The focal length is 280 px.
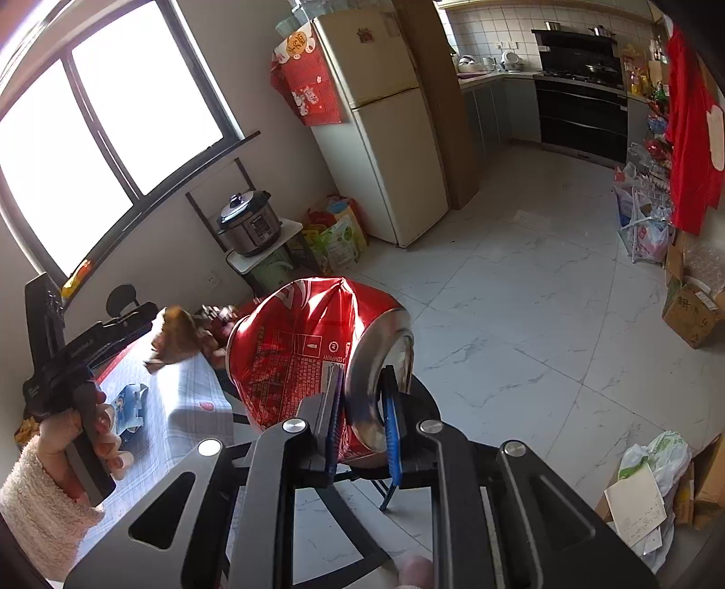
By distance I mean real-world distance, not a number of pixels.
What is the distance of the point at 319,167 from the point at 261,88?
2.195 ft

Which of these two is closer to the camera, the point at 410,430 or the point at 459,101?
the point at 410,430

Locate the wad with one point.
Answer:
(175, 333)

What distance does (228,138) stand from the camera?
4.409 feet

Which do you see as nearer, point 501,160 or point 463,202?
point 463,202

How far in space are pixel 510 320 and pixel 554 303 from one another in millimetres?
241

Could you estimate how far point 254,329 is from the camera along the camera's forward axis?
13.9 centimetres

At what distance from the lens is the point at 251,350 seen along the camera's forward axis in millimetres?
135

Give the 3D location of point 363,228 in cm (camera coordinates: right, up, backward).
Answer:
(1.5, 47.6, -176.1)

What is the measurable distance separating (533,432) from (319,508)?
809 mm

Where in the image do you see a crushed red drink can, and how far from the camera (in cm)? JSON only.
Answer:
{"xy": [295, 354], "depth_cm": 13.2}

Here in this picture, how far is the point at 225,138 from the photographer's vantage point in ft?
4.392

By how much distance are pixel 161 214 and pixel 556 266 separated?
6.802ft

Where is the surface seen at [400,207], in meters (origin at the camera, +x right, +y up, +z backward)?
(0.215, 0.507, -1.435)

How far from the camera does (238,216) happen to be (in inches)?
44.16

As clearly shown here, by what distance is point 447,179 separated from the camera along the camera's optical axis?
5.203 feet

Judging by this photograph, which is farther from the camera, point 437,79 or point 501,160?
point 501,160

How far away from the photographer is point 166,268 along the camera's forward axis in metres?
1.282

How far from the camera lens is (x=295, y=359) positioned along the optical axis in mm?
131
